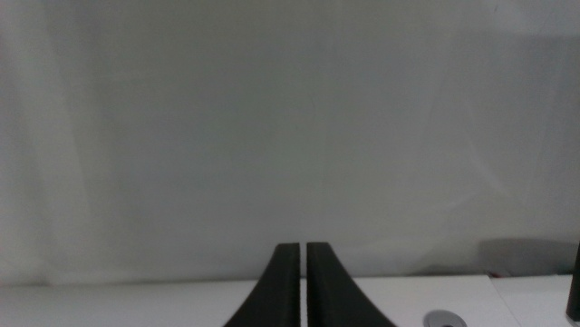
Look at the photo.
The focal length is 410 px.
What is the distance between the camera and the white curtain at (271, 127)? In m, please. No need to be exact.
0.54 m
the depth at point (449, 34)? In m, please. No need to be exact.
0.51 m
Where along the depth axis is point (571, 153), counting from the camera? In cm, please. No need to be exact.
63 cm
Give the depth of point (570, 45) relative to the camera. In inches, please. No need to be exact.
21 in
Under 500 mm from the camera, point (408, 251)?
No
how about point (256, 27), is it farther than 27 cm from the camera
Yes
